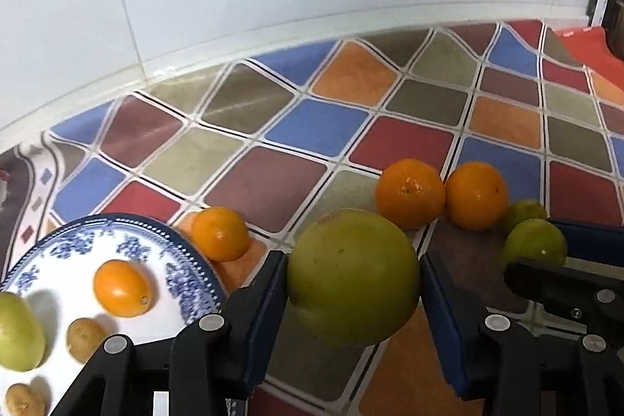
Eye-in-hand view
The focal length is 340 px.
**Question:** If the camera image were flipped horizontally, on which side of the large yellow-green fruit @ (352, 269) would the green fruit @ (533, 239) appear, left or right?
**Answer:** Left

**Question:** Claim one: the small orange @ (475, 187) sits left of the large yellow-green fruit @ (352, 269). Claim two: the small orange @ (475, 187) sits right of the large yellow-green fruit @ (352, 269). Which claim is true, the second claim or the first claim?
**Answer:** The second claim

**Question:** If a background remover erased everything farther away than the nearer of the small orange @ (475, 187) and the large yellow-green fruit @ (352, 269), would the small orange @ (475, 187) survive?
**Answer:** No

